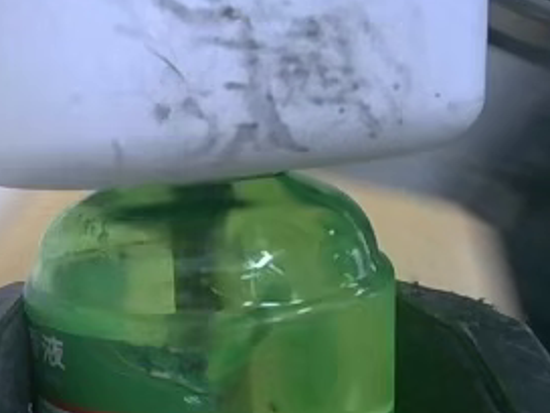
Going straight from the surface at <397, 371> to the liquid bottle at <209, 373> covers 2.5 cm.
The liquid bottle at <209, 373> lies at roughly 7.3 cm from the camera.
From where the picture was taken, the surface at <389, 110> is about 6.8 cm away.
